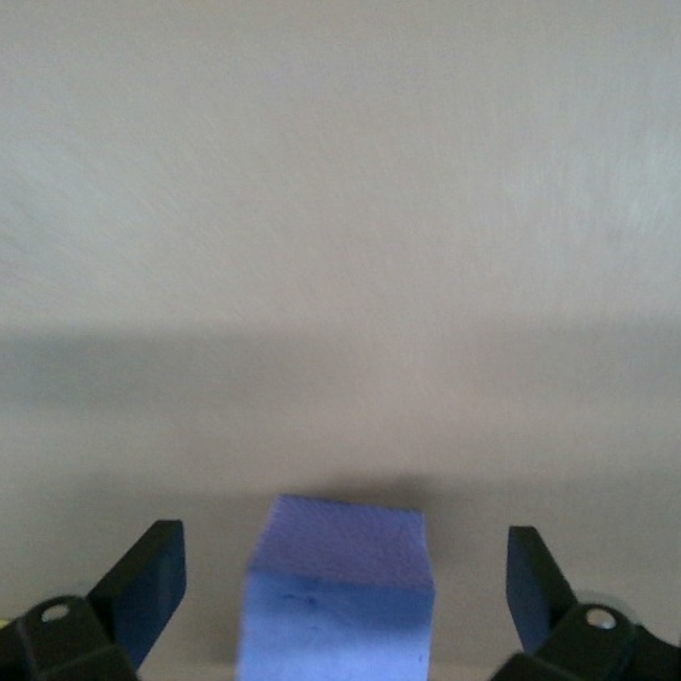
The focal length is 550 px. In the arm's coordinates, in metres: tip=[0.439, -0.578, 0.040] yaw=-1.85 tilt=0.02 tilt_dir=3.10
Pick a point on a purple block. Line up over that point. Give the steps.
Purple block: pixel (335, 610)
Going straight down, the gripper lands at: (349, 538)
Gap right in the image ≈ -0.004 m
Gap up in the image ≈ -0.015 m
Image right, in the arm's axes = (cos(yaw), sin(yaw)) = (cos(-1.85), sin(-1.85)) = (-0.276, -0.961)
Image up, in the arm's axes = (-sin(yaw), cos(yaw)) = (0.961, -0.276)
Move = gap right × image right + gap up × image up = -0.004 × (-0.276, -0.961) + (-0.015) × (0.961, -0.276) = (-0.013, 0.008) m
Target = tip + move = (0.439, -0.578) + (-0.013, 0.008) = (0.426, -0.570) m
Distance to move = √((-0.013)² + 0.008²) = 0.015 m
Lined up before the move (within 0.02 m)? 0.015 < 0.02, so yes
